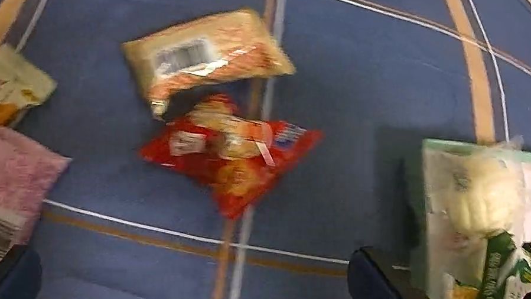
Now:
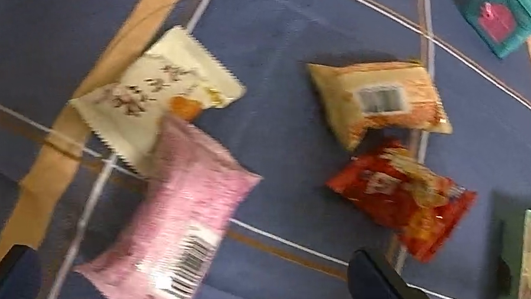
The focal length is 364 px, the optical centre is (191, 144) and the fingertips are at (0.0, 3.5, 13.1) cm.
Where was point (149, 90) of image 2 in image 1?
out of view
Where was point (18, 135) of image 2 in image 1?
out of view
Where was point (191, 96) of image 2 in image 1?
[7, 100]
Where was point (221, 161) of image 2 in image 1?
[20, 150]
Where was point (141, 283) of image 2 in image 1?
out of view
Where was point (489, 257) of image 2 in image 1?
[390, 204]
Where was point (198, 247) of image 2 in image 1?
out of view
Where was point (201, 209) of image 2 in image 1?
out of view
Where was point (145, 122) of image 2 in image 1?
out of view
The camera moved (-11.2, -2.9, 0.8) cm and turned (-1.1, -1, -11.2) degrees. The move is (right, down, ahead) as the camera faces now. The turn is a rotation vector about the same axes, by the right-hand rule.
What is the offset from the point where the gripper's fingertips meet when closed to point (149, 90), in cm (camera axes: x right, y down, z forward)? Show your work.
Same point in image 1: out of view, so can't triangulate
Depth ~ 21.6 cm
Right of the camera = (x - centre x) * depth / focal length = (149 - 191) * 21.6 / 364 = -2.5 cm
Down from the camera = (y - centre y) * depth / focal length = (90 - 144) * 21.6 / 364 = -3.2 cm
Offset = (right, down, depth) - fingertips = (-2.5, -3.2, 21.6) - (0.0, 3.5, 13.1) = (-2.5, -6.7, 8.5) cm
If I closed now, would that point be between the fingertips? no
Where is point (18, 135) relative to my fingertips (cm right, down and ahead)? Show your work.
Same point in image 1: out of view, so can't triangulate
Depth ~ 21.6 cm
Right of the camera ~ -11.2 cm
Down from the camera ~ -0.6 cm
Offset = (right, down, depth) - fingertips = (-11.2, -0.6, 21.6) - (0.0, 3.5, 13.1) = (-11.2, -4.1, 8.5) cm
If I closed now, would that point be between the fingertips? no
